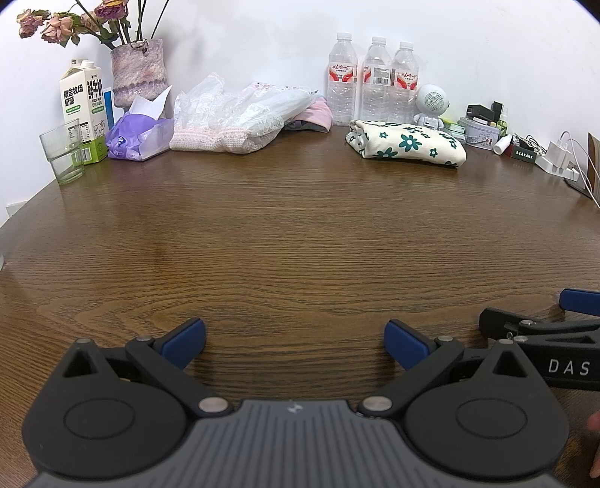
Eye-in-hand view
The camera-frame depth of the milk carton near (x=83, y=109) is 0.360 meters.
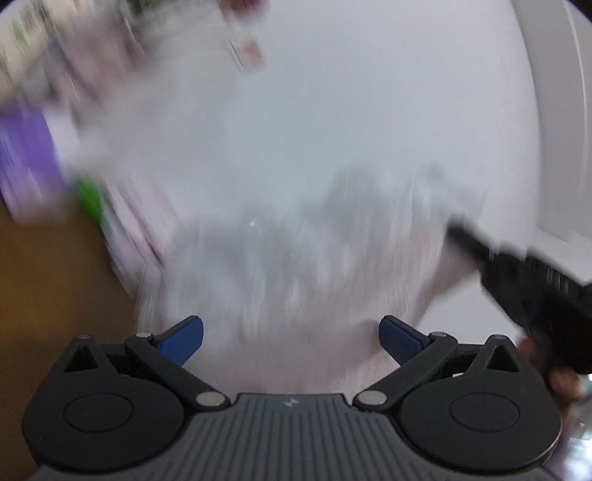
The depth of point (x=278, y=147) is 0.554 meters.
